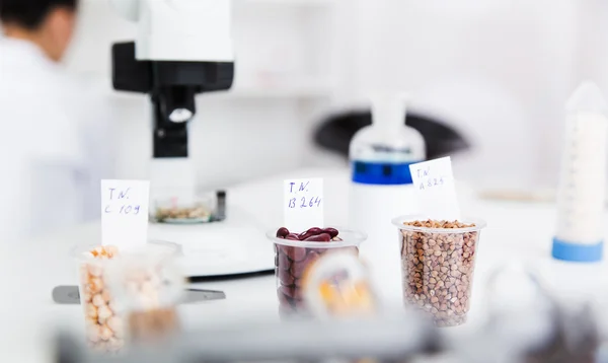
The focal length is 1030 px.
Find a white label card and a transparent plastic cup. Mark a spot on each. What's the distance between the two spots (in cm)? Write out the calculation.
White label card: pixel (125, 213), depth ≈ 62.9 cm
Transparent plastic cup: pixel (439, 268), depth ≈ 63.5 cm
Offset across the image ≈ 19.5 cm
Depth offset = 63.5 − 62.9 = 0.6 cm
Straight-line distance = √(offset across the image² + depth offset²) = √(19.5² + 0.6²) = 19.5 cm
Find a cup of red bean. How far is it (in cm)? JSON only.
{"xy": [303, 258], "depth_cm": 60.2}
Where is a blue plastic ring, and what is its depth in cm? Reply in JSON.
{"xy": [577, 251], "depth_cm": 80.4}
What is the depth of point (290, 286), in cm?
60.8
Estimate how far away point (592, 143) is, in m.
0.789
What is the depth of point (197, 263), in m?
0.728
